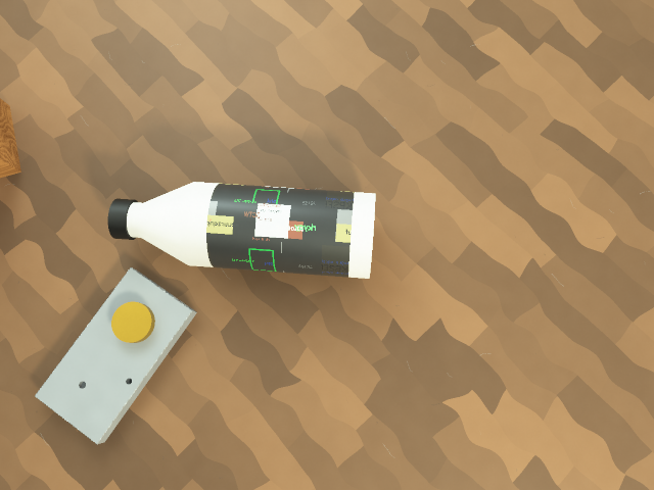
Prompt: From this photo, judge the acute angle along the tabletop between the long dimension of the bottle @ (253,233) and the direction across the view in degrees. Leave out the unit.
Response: 5

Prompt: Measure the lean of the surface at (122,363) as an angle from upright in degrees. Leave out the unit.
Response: 90

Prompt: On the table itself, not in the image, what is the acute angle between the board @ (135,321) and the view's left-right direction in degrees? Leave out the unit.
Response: 56

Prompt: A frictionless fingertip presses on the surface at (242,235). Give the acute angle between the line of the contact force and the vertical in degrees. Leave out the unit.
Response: 23

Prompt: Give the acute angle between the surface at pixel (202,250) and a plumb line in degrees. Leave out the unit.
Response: 40

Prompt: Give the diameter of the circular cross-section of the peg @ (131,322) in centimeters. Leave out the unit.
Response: 3.0

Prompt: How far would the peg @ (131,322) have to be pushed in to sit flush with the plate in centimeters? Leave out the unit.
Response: 0.8

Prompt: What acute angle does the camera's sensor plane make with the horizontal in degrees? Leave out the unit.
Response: 13

